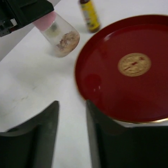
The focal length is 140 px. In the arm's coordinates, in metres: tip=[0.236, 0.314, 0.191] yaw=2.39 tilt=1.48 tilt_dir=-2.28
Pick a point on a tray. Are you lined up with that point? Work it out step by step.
Tray: at (146, 94)
Where the gripper would land if lowered straight down: (105, 137)
Gap right in the image ≈ 0.096 m
Gap up in the image ≈ 0.076 m
Image right, in the arm's axes = (cos(yaw), sin(yaw)) = (cos(2.39), sin(2.39)) = (-0.731, 0.683)
Image up, in the arm's axes = (-sin(yaw), cos(yaw)) = (-0.683, -0.731)
Move = gap right × image right + gap up × image up = 0.096 × (-0.731, 0.683) + 0.076 × (-0.683, -0.731) = (-0.122, 0.010) m
Target = tip + move = (0.236, 0.314) + (-0.122, 0.010) = (0.114, 0.324) m
Length of the move = √((-0.122)² + 0.010²) = 0.122 m
Lined up (within 0.02 m)? 0.122 ≥ 0.02, so no
